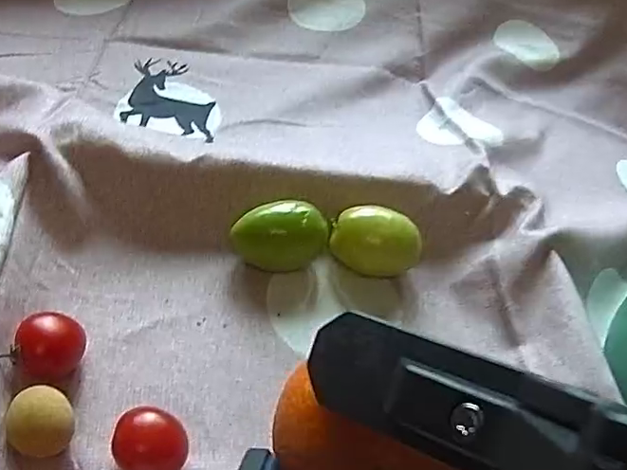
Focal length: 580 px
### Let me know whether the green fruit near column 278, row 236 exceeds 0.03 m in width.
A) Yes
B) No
A

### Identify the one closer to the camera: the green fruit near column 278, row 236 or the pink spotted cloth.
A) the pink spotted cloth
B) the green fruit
B

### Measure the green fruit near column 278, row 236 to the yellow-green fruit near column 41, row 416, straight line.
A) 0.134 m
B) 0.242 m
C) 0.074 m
A

